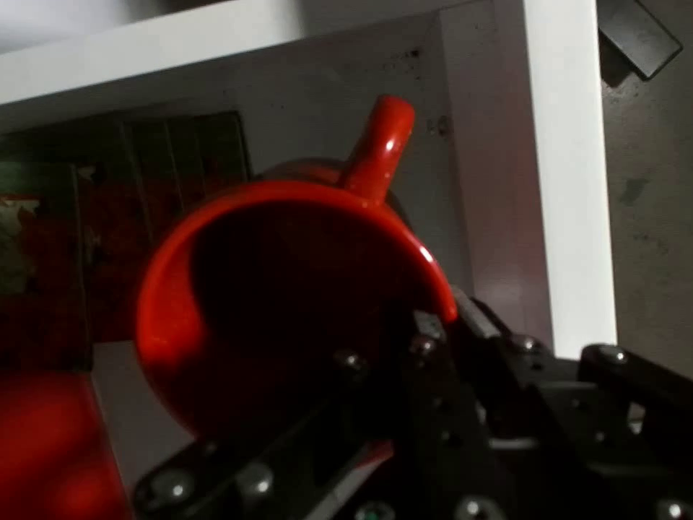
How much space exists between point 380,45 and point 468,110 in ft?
0.268

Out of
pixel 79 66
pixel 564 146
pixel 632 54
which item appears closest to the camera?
pixel 564 146

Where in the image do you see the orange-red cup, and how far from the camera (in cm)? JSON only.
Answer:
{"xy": [297, 282], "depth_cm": 21.0}

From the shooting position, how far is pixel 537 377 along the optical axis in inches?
4.58

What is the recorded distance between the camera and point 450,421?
9.4 cm

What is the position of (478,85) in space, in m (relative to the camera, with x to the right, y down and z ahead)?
(0.039, -0.052, 0.158)

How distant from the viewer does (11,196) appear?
30.4 cm

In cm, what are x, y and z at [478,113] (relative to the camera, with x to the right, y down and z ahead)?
(4.0, -4.4, 16.1)

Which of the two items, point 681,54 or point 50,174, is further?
point 681,54

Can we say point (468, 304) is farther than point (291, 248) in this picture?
No

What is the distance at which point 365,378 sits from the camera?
12.2 centimetres

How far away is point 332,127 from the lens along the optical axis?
0.281 m

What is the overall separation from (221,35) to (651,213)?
100.4 centimetres

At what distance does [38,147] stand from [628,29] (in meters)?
0.932

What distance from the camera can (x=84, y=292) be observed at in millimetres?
315

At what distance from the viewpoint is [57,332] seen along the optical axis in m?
0.322

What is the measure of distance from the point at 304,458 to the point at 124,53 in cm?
15.2

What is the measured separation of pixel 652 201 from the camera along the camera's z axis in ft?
3.214
